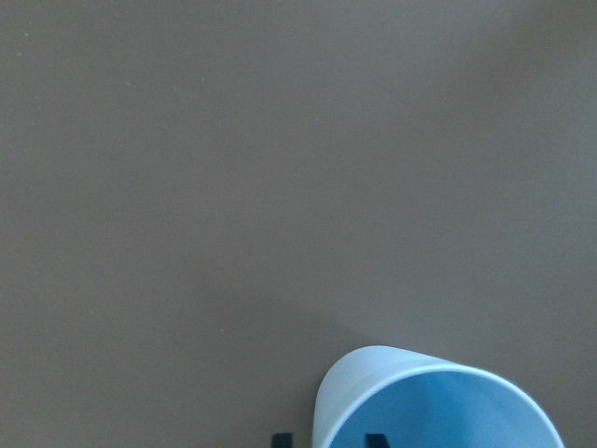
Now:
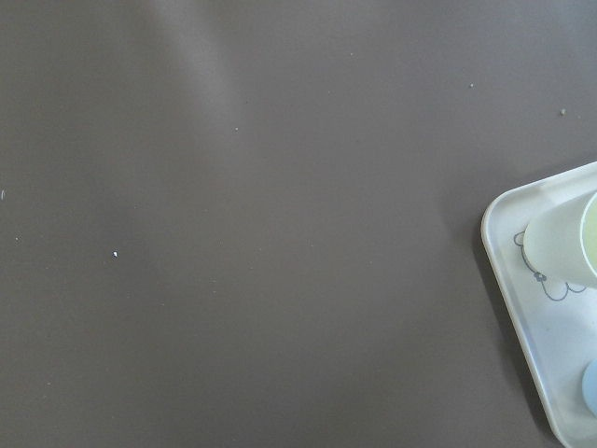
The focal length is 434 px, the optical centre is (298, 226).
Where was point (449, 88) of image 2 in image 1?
out of view
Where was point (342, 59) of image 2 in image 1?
out of view
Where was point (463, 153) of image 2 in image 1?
out of view
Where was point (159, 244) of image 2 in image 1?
out of view
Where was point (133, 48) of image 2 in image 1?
out of view
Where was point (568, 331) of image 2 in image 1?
out of view
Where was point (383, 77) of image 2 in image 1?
out of view
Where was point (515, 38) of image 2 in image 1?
out of view
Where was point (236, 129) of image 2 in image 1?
out of view
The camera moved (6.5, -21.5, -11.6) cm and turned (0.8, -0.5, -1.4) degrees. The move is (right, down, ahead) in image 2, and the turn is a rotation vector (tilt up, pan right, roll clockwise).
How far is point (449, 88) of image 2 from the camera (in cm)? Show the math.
Match in image 1: out of view, so can't triangulate
Depth ≈ 36.9 cm
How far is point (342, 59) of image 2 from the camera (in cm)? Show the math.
Match in image 1: out of view, so can't triangulate
Depth ≈ 36.6 cm
